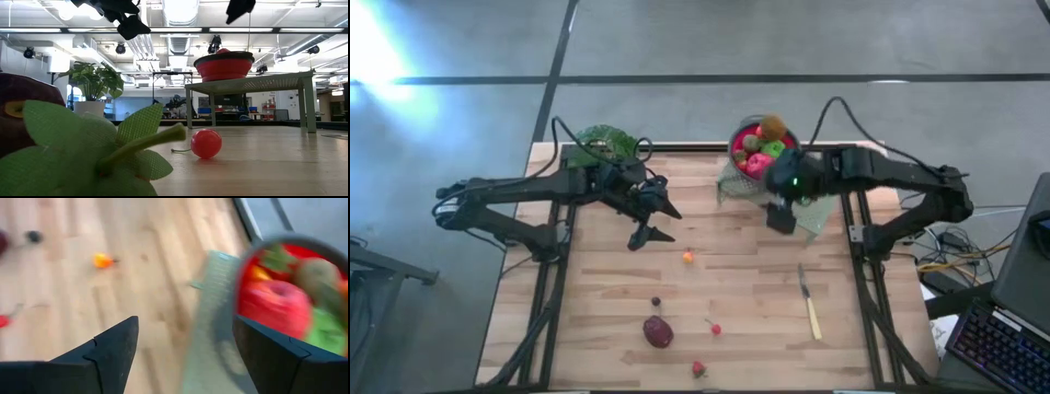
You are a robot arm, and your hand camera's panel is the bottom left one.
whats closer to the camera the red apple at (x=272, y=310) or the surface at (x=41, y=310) The red apple at (x=272, y=310).
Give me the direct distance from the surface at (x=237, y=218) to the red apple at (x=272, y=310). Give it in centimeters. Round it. 39 cm.
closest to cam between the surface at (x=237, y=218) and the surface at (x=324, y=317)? The surface at (x=324, y=317).
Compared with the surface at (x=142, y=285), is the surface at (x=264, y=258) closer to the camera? Yep.
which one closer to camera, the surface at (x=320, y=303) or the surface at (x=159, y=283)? The surface at (x=320, y=303).
